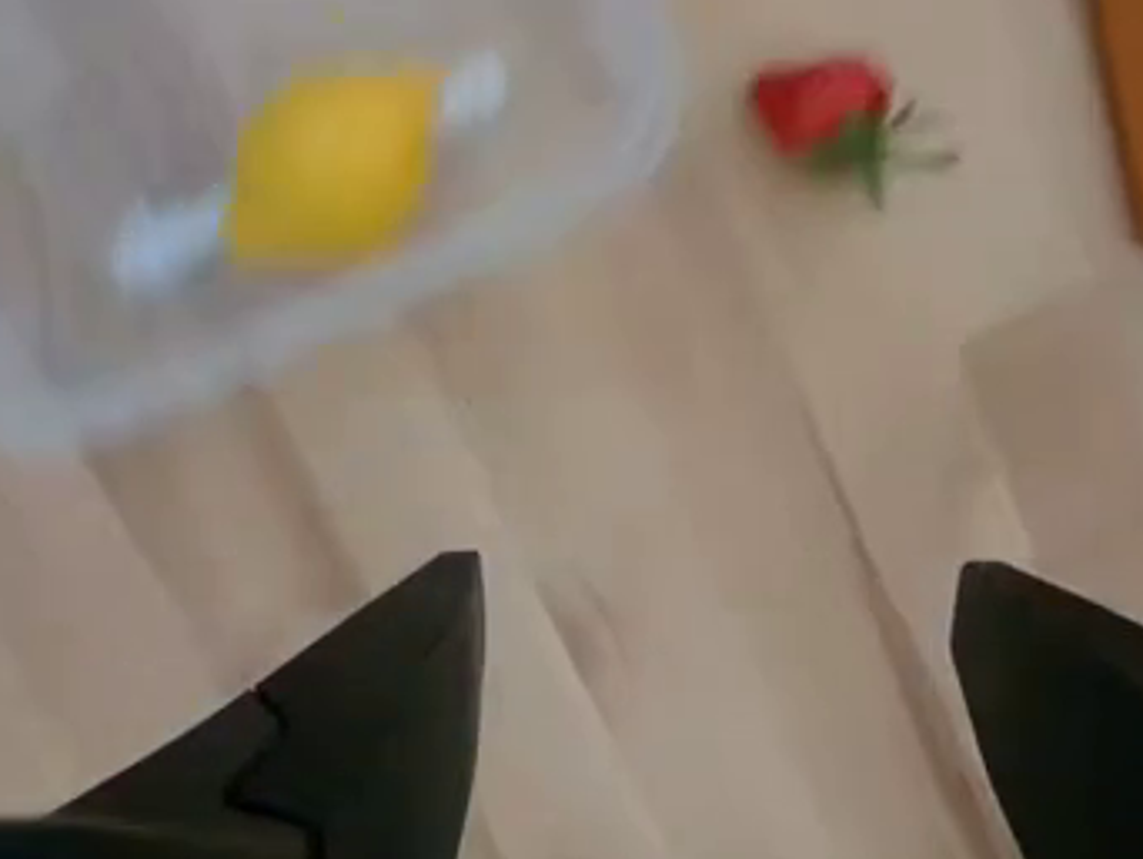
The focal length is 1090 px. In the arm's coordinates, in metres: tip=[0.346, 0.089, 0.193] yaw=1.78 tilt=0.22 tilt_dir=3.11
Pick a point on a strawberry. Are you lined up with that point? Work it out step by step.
Strawberry: pixel (830, 108)
Spot straight below the gripper: (605, 385)
Error right in the picture ≈ 0.054 m
Error up in the picture ≈ 0.072 m
Picture right, in the arm's axes = (cos(yaw), sin(yaw)) = (cos(1.78), sin(1.78)) = (-0.208, 0.978)
Picture up, in the arm's axes = (-sin(yaw), cos(yaw)) = (-0.978, -0.208)
Move = error right × picture right + error up × picture up = 0.054 × (-0.208, 0.978) + 0.072 × (-0.978, -0.208) = (-0.082, 0.038) m
New position = tip + move = (0.346, 0.089) + (-0.082, 0.038) = (0.264, 0.127) m
Length of the move = √((-0.082)² + 0.038²) = 0.090 m
Lined up (within 0.02 m)? 0.090 ≥ 0.02, so no
